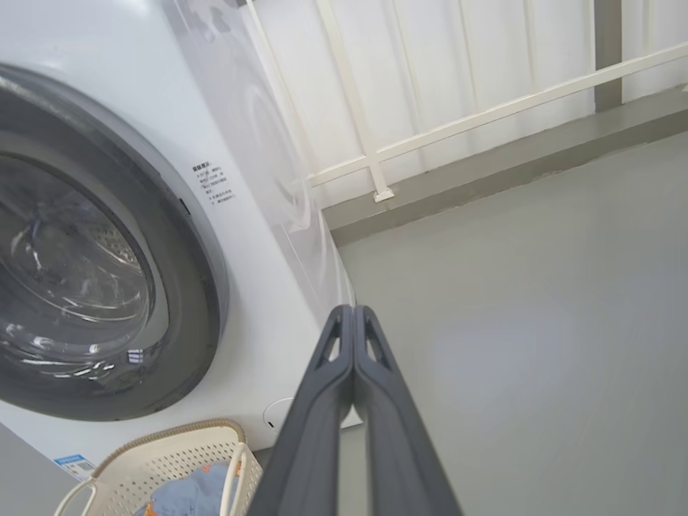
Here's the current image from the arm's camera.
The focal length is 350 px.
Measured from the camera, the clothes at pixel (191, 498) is 51 cm away.
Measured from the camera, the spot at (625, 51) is 105 cm away.
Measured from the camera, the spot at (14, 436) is 93 cm away.
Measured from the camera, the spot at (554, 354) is 58 cm away.
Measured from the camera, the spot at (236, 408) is 54 cm away.
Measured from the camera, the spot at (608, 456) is 43 cm away.
